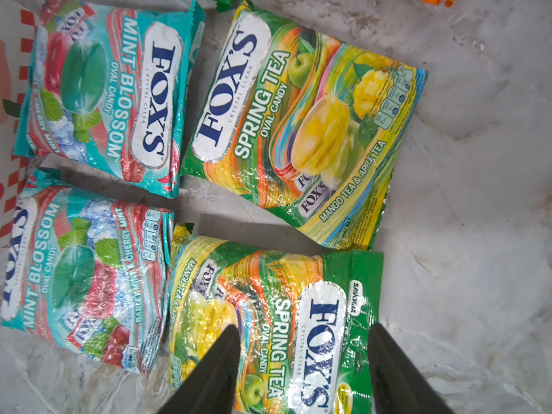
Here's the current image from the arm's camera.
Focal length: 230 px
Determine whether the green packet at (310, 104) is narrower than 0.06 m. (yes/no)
No.
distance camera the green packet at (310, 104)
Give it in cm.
15.7 cm.
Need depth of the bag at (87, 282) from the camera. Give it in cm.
18.5 cm.
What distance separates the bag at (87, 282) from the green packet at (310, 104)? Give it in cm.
21.5 cm.
